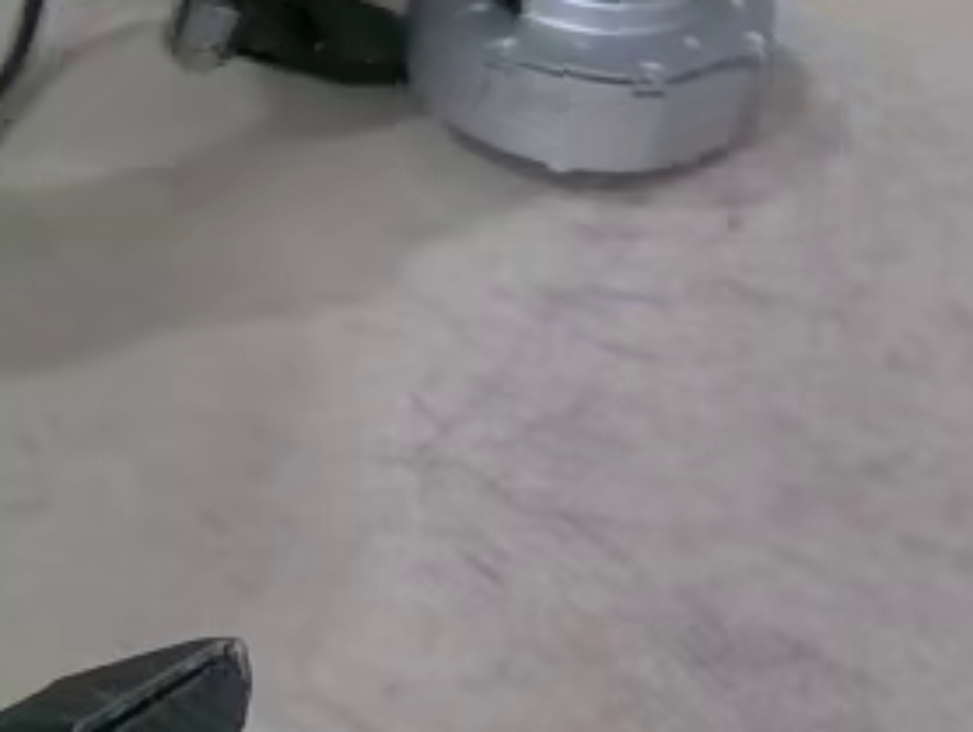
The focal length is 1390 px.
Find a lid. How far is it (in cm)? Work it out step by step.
Pixel: (589, 36)
Endpoints: (411, 40), (775, 40)
Size in the image = 775 − 411 = 364 px
Real size ≈ 8.8 cm
Depth = focal length × real size ÷ size in the image = 1390 × 8.8 ÷ 364 = 33.6 cm
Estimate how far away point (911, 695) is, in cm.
24.0
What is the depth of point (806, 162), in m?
0.35
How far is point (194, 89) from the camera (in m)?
0.36
